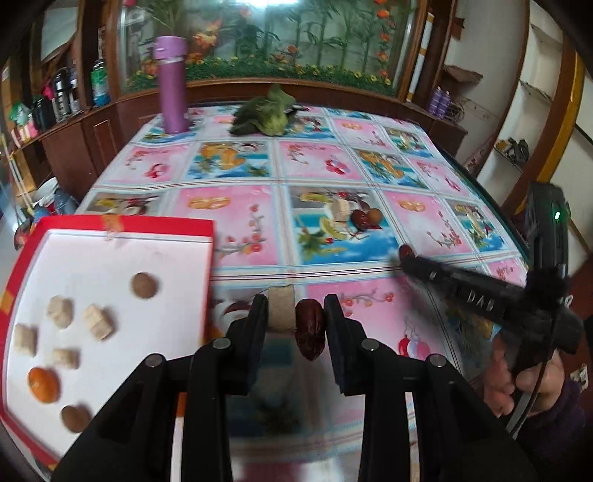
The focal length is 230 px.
Q: If the gripper traveled in a straight line from the camera to each object, which trip would be longer, the pale chunk or the dark red date?
[A] the dark red date [B] the pale chunk
A: [B] the pale chunk
Q: In a frame centered on the round brown fruit seen at column 373, row 217 with image x pointing right, is the x coordinate of the purple bottle seen at column 172, row 85 negative or positive?
[A] negative [B] positive
A: [A] negative
Q: Viewed in portrait after an anticlockwise quarter-turn, does the red box seen at column 122, row 222 lie toward the top or bottom?
[A] bottom [B] top
A: [A] bottom
Q: A robot reported the dark red date as the more distant object compared with the round brown fruit seen at column 373, row 217. Was that report accurate?
[A] no [B] yes
A: [A] no
Q: A list sorted from nearest to farthest from the camera puts the purple bottle seen at column 172, row 85 before the beige cube seen at column 281, row 310. Is that order correct or wrong?
[A] correct [B] wrong
A: [B] wrong
Q: With y pointing up, when moving the mouse from the dark red date to the round brown fruit seen at column 373, row 217, is the vertical offset negative or positive?
[A] positive [B] negative
A: [A] positive
